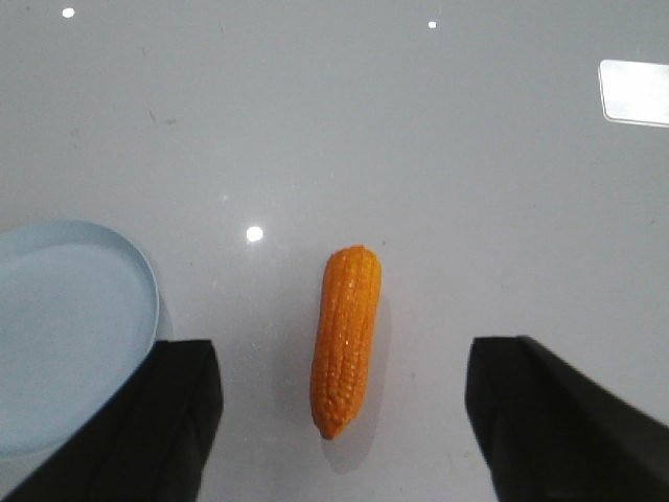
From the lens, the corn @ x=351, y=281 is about 37.0cm away.
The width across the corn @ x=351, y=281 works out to 3.9cm.
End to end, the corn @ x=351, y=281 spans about 13.5cm.
